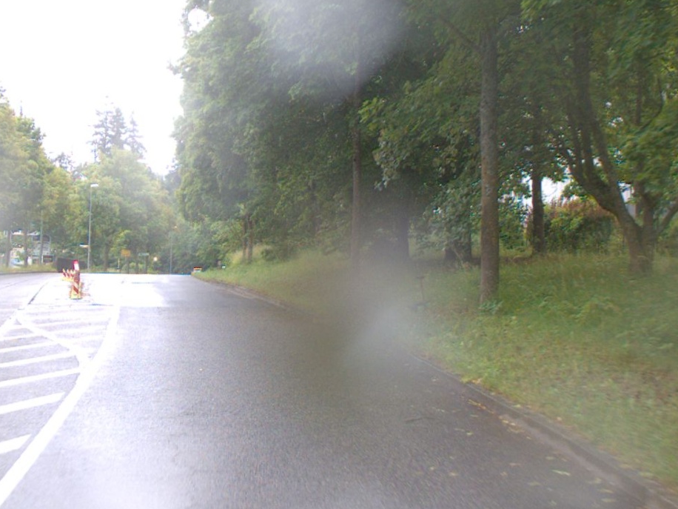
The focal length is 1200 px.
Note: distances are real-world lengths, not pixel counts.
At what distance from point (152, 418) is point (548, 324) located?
270 inches

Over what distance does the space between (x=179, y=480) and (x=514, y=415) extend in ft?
12.7

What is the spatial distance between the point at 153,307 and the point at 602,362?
1407 cm

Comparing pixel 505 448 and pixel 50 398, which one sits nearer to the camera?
pixel 505 448

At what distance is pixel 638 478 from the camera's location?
744 centimetres

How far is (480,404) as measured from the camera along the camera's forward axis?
10.7 m

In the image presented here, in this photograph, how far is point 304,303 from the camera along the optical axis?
2552cm

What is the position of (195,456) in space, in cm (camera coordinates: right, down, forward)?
(-95, 128, 789)

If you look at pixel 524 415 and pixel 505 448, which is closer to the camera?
pixel 505 448

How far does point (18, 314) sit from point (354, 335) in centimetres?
651

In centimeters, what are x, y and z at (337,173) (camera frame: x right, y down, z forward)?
(-5, -222, 3426)

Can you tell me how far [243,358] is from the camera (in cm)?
1437

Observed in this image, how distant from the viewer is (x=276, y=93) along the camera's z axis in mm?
27826

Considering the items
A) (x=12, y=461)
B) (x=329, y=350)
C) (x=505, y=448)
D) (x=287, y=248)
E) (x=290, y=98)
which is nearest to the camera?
(x=12, y=461)

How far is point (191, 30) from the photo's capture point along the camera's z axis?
39.4 m

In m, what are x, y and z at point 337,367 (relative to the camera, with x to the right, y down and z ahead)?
(-0.02, 1.21, 13.56)

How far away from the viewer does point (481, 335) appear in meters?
14.8

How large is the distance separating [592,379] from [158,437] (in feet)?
14.4

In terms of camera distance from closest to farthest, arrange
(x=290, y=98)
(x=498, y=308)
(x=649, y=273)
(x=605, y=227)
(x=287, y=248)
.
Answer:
(x=498, y=308), (x=649, y=273), (x=290, y=98), (x=605, y=227), (x=287, y=248)

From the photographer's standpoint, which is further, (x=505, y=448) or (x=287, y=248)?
(x=287, y=248)

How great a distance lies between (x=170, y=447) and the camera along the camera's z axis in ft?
27.2

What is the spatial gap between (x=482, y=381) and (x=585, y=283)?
6.58 m

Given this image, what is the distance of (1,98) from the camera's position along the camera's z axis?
61.8 meters
